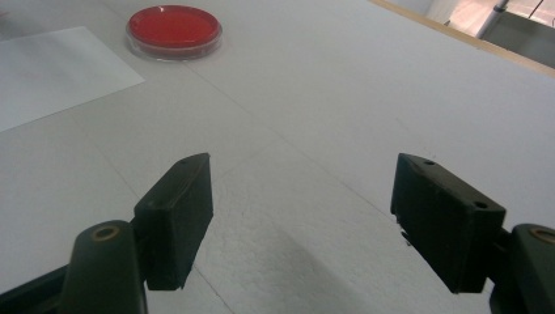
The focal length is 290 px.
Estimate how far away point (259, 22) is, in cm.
30.3
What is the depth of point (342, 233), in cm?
14.8
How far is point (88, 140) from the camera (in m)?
0.167
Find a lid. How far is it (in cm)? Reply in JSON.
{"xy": [168, 26], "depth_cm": 24.6}
